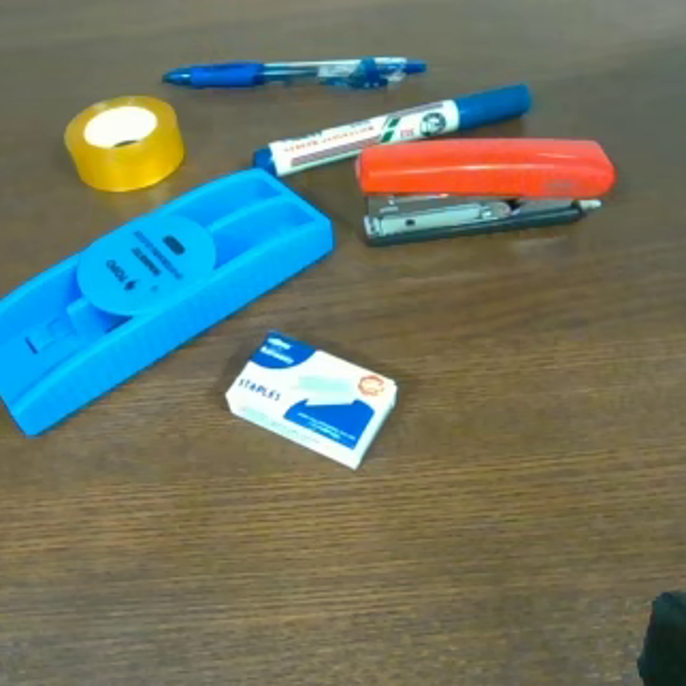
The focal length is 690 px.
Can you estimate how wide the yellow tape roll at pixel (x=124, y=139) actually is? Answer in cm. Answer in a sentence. A grasp on the yellow tape roll at pixel (x=124, y=139) requires a jaw opening of about 5.2 cm.
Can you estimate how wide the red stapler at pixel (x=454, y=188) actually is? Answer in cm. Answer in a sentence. A grasp on the red stapler at pixel (x=454, y=188) requires a jaw opening of about 3.8 cm.
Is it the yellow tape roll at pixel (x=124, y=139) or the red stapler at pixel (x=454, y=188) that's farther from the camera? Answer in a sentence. Seen from the camera, of the yellow tape roll at pixel (x=124, y=139) and the red stapler at pixel (x=454, y=188) the further one is the yellow tape roll.
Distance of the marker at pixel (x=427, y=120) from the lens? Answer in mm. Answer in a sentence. From the lens, the marker at pixel (x=427, y=120) is about 328 mm away.
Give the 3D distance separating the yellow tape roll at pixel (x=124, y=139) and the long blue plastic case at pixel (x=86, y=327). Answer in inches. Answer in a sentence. The distance of the yellow tape roll at pixel (x=124, y=139) from the long blue plastic case at pixel (x=86, y=327) is about 4.9 in.
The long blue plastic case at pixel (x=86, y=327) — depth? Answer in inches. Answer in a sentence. The range from the camera to the long blue plastic case at pixel (x=86, y=327) is 10.1 in.
